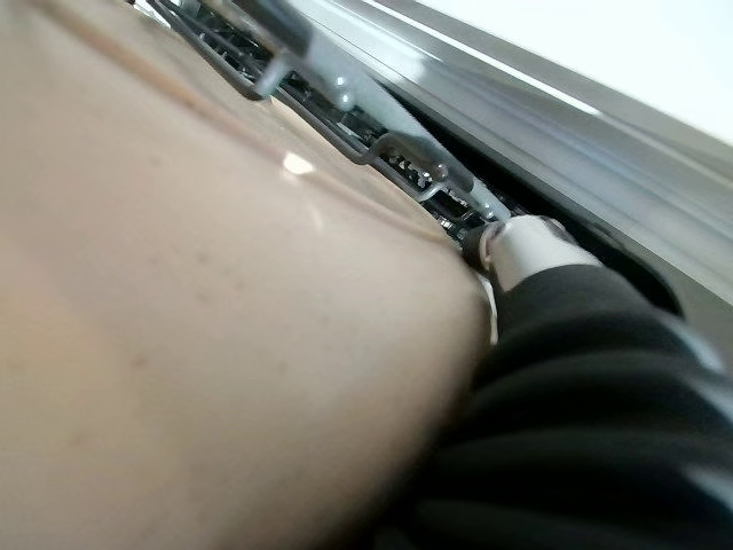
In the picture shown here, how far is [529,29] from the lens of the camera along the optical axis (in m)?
0.135

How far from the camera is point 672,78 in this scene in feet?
0.357

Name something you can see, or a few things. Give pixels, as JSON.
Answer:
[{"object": "beige plate", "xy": [195, 311]}]

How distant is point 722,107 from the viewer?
101 millimetres

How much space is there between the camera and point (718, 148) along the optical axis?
102 millimetres

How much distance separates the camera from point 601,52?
0.395ft

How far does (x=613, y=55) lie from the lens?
0.119 meters
